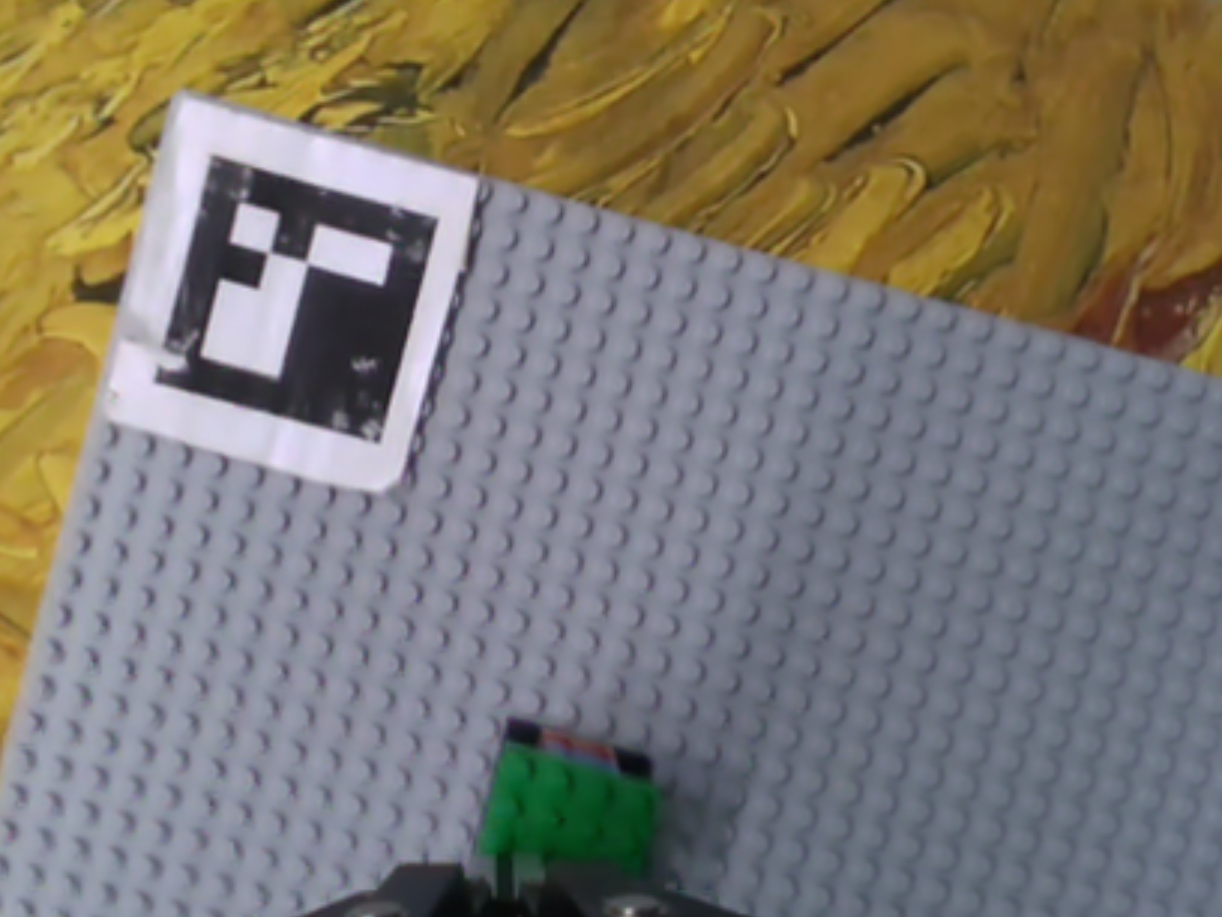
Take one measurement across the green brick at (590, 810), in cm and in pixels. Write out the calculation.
True span: about 3.4 cm
Endpoints: (489, 798), (658, 819)
Span in the image = sqrt((658 - 489)^2 + (819 - 798)^2) = 170 px
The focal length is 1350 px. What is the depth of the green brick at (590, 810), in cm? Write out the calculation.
Depth = focal length * true span / span in the image = 1350 * 3.4 / 170 = 27.0 cm
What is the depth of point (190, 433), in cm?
29.0
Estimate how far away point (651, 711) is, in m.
0.295
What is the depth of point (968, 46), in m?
0.291
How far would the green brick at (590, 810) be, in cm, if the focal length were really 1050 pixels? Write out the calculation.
Depth = focal length * true span / span in the image = 1050 * 3.4 / 170 = 21.0 cm
